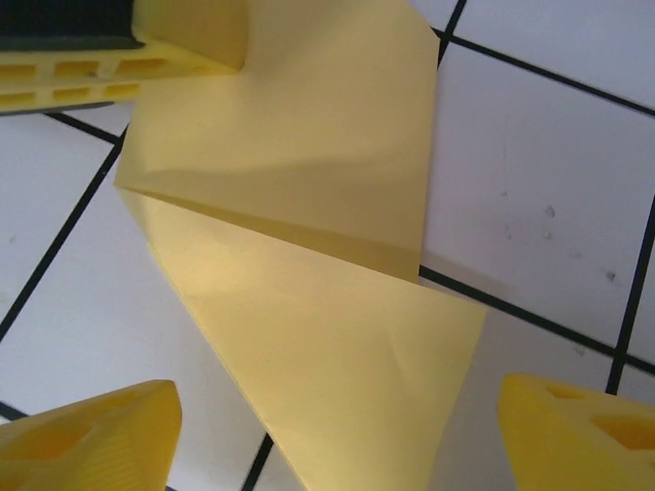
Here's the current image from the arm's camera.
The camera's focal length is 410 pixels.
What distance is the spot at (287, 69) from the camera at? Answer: 0.158 m
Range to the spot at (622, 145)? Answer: 0.160 m
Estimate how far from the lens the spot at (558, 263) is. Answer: 0.147 m
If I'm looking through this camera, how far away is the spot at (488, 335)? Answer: 0.140 m
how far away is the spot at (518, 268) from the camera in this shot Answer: 0.147 m
